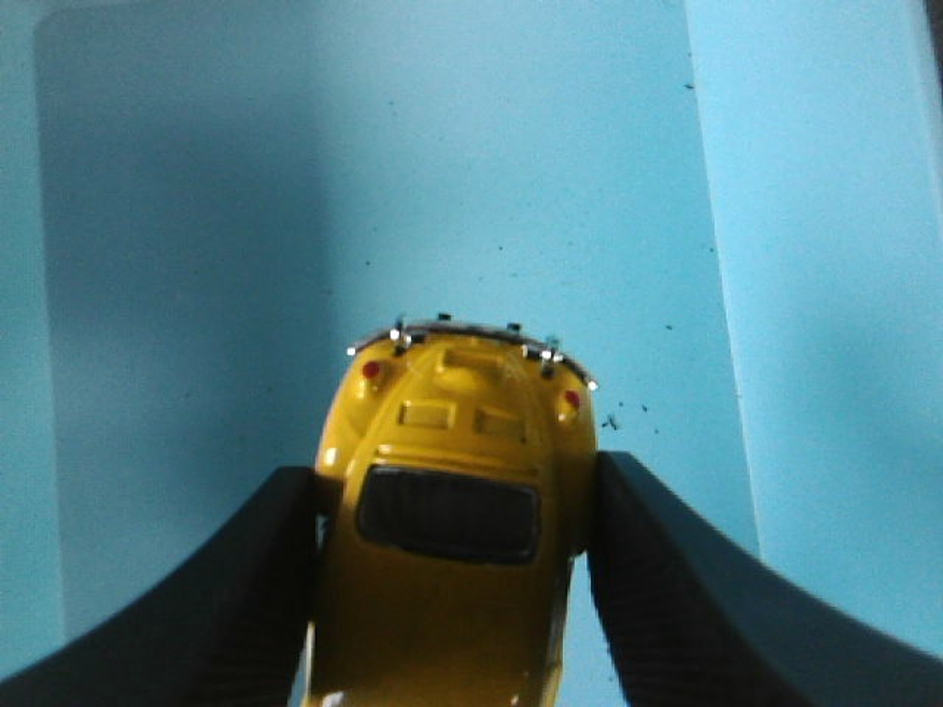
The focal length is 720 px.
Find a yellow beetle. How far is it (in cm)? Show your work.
Location: (457, 452)
Opposite edges: (326, 509), (587, 517)
Size in pixels = sqrt((587 - 326)^2 + (517 - 509)^2) = 261 px
Actual size: about 3.9 cm
Depth = focal length * actual size / size in pixels = 720 * 3.9 / 261 = 10.8 cm
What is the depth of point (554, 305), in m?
0.234
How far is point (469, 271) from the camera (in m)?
0.236
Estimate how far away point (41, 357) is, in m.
0.236
